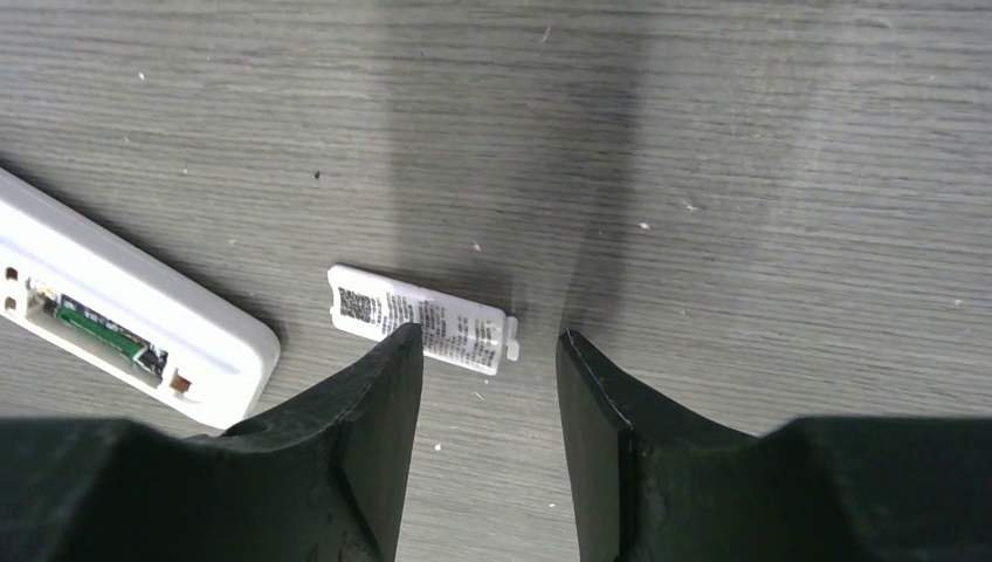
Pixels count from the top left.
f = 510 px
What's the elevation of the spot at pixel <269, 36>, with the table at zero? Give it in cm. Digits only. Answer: 0.0
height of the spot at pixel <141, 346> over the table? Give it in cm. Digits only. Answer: 1.8
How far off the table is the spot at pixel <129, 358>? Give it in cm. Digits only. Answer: 1.9
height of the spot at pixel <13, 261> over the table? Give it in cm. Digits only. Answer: 2.1
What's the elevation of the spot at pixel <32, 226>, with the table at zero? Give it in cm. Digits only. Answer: 1.5
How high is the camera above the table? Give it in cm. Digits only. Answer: 12.2
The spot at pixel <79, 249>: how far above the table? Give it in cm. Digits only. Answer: 1.5
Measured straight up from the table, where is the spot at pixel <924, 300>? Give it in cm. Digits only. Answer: 0.0
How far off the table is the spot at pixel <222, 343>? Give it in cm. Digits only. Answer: 1.7
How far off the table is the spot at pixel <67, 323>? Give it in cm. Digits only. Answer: 1.9
